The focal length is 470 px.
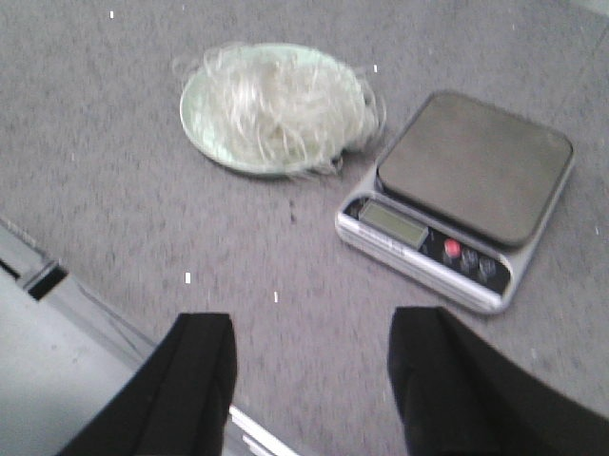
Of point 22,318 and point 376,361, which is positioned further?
point 22,318

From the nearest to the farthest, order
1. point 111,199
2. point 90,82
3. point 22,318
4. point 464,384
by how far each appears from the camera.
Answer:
point 464,384
point 111,199
point 90,82
point 22,318

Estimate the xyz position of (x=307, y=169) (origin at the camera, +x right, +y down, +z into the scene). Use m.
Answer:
(0.006, -0.044, 0.433)

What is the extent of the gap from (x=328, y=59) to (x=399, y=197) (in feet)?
0.657

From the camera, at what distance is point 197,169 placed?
445mm

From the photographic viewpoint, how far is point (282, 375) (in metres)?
0.337

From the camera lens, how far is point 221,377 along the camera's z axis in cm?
10.8

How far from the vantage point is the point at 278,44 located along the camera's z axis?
0.556 metres

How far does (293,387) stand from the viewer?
1.089ft

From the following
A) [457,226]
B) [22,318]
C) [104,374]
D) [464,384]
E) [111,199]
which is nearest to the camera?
[464,384]

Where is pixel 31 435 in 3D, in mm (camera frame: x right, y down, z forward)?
(-640, 519, 1120)

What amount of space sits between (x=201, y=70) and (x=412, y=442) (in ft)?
1.529

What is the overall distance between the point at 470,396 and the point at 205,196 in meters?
0.364

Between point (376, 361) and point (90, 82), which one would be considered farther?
point (90, 82)

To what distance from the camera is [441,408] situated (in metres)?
0.086

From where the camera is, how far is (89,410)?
1157mm

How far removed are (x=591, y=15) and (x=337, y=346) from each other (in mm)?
549

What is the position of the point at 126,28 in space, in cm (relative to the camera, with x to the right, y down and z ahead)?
(-21.2, -22.8, 57.0)

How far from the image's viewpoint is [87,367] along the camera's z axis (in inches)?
47.92

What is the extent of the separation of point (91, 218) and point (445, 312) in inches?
14.60

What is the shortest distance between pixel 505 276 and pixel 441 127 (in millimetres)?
147

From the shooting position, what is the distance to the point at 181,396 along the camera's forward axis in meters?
0.093

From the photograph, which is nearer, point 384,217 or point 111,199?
point 384,217
